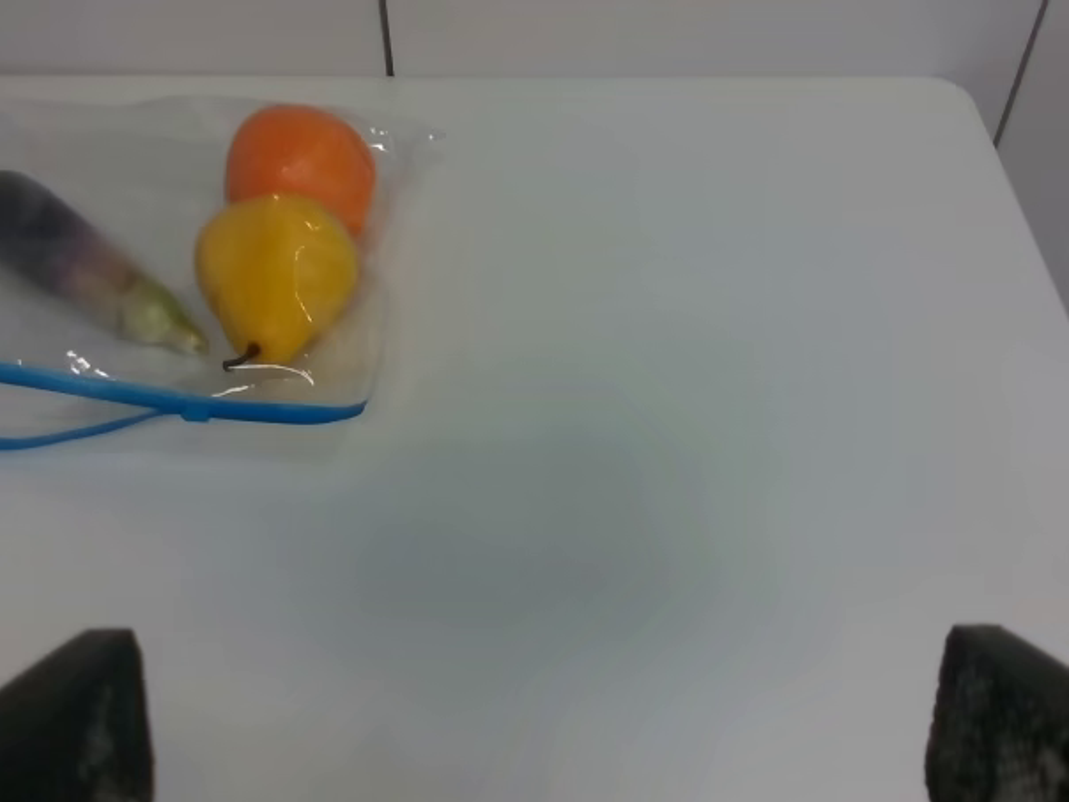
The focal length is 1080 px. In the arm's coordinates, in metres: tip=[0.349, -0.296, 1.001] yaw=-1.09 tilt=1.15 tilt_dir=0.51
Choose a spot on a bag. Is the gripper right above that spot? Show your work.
Bag: pixel (149, 363)
Where the gripper would land: below the image
Error right in the image ≈ -0.175 m
Error up in the image ≈ 0.322 m
Image right, in the arm's axes = (cos(yaw), sin(yaw)) = (cos(-1.09), sin(-1.09)) = (0.462, -0.887)
Image up, in the arm's axes = (-sin(yaw), cos(yaw)) = (0.887, 0.462)
Move = error right × image right + error up × image up = -0.175 × (0.462, -0.887) + 0.322 × (0.887, 0.462) = (0.205, 0.304) m
Goal = tip + move = (0.349, -0.296) + (0.205, 0.304) = (0.554, 0.008) m
Distance to move = √(0.205² + 0.304²) = 0.367 m
Lined up (within 0.02 m)? 0.367 ≥ 0.02, so no
